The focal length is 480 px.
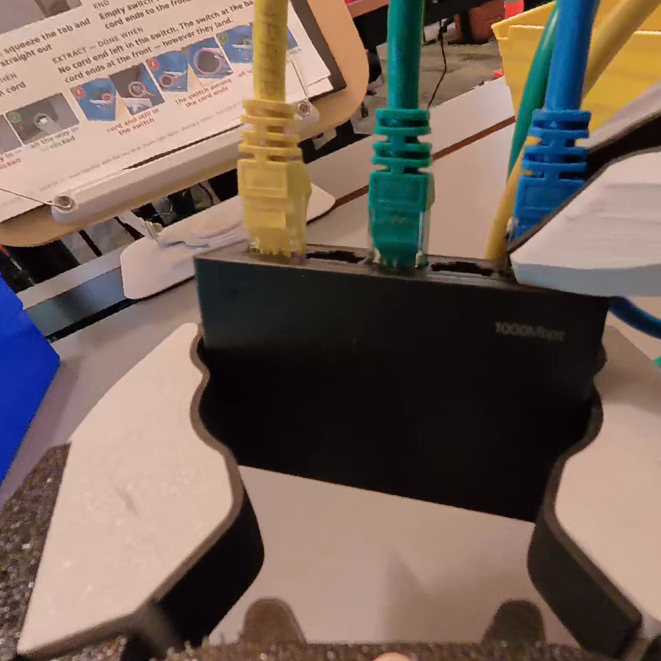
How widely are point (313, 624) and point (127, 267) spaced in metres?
0.454

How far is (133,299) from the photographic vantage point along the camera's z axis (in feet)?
1.597

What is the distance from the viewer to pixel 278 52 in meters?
0.100

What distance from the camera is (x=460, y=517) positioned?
188mm

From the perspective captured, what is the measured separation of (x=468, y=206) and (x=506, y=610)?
15.37 inches

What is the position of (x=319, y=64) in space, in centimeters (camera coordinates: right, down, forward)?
(-0.5, -21.3, 40.4)

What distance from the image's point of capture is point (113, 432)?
9.1cm

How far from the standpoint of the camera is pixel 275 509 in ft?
0.745

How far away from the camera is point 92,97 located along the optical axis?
391 mm

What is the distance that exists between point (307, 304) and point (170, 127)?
1.145ft

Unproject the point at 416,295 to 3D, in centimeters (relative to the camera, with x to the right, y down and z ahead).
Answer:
(1.7, -0.6, 9.1)

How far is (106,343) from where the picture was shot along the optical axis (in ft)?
1.406

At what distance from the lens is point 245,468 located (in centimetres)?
25.5

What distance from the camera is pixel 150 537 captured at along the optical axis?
70 millimetres

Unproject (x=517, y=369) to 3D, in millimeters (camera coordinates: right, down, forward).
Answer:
(37, 8, 89)
